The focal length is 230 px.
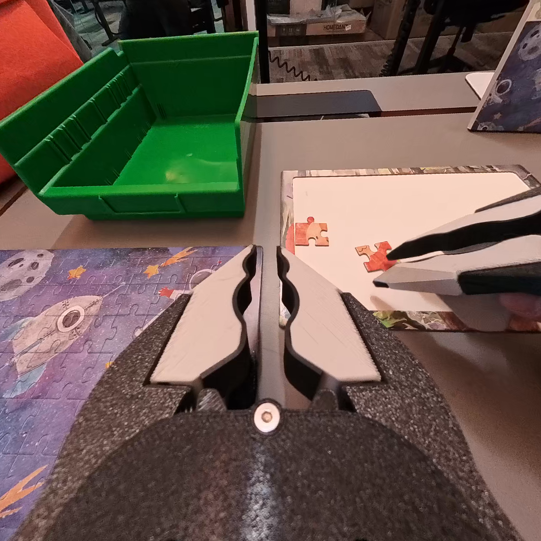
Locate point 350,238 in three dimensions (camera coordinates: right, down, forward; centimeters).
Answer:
(8.3, -3.3, 23.5)

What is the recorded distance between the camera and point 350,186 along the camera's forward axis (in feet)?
0.926

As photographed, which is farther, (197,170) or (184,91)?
(184,91)

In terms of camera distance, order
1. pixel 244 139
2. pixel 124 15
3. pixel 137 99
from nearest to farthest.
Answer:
pixel 244 139
pixel 137 99
pixel 124 15

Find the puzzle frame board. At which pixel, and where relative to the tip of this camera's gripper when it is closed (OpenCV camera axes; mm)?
[410,204], offset (158, -60, 105)

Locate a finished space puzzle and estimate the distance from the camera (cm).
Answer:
(73, 292), 21.0 cm

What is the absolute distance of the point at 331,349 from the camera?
0.072m

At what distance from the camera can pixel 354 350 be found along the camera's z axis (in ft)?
0.235

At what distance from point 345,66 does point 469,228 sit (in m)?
3.220

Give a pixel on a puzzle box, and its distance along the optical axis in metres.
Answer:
(515, 88), 0.296 metres

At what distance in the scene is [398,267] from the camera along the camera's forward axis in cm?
16.7

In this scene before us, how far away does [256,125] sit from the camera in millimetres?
383

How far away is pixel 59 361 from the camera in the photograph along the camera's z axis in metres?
0.175

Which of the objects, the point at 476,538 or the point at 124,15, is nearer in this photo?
the point at 476,538

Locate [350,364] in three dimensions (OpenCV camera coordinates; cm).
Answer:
(2.4, 2.8, 6.7)

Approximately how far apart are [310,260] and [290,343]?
0.155 metres

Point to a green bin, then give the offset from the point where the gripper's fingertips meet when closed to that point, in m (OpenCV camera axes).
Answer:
(140, 164), offset (-0.190, -0.141, 0.179)

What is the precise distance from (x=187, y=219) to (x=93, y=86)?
0.215 m

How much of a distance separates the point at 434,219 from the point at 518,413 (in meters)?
0.176

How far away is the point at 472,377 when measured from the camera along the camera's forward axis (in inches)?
6.25

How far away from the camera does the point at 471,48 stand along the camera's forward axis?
7.742 ft
